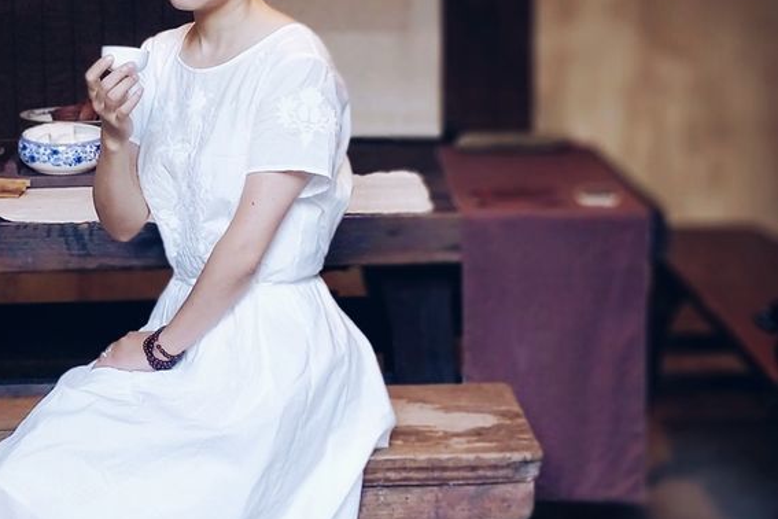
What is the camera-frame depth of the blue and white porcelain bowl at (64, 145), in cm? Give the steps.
Opposite edges: (17, 147), (100, 147)
Actual span across the line of sight ≈ 17.7 cm
Span in the image = 100 - 17 = 83 px
Focal length ≈ 1500 px
Distance from the camera = focal length · actual span / span in the image = 1500 · 17.7 / 83 = 319.9 cm
